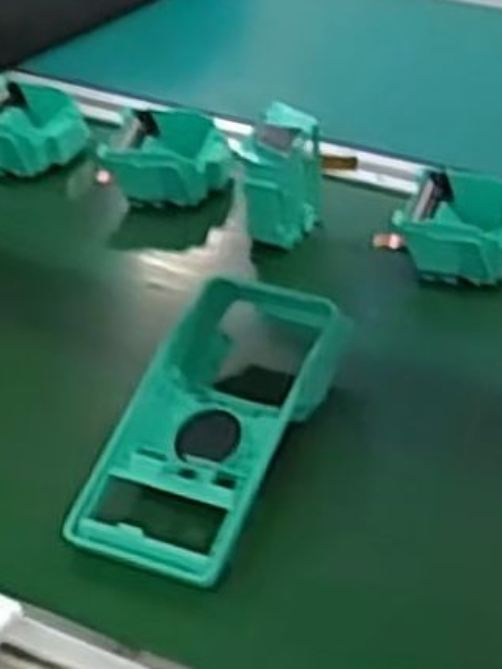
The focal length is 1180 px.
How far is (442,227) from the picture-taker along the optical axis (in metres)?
0.742

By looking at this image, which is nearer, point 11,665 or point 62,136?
point 11,665

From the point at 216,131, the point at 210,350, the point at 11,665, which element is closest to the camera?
the point at 11,665

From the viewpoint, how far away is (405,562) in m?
0.592

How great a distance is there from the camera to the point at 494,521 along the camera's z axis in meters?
0.576

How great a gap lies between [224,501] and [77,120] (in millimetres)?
411

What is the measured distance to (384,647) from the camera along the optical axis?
0.585 meters

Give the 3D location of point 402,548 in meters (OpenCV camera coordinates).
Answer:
(0.077, 0.108, 0.595)

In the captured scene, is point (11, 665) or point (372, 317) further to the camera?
point (372, 317)

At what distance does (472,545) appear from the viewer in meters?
0.577

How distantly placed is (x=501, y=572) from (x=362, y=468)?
0.097 m

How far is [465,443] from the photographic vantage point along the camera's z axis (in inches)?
24.12

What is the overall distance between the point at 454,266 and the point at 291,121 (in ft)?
0.479

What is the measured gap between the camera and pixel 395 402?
0.651 metres

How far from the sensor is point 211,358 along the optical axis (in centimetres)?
68.3

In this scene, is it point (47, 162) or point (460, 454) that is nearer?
point (460, 454)

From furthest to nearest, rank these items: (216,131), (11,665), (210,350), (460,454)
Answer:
(216,131) > (210,350) > (460,454) > (11,665)

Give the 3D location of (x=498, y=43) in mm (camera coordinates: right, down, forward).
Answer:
(234, -276, 1090)

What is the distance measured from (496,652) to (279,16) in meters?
0.734

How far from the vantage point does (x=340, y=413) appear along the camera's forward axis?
25.80 inches

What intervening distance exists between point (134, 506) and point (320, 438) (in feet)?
0.352

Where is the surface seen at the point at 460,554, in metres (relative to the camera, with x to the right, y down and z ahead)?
(0.104, 0.109, 0.580)

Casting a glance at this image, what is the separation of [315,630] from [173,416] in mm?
132
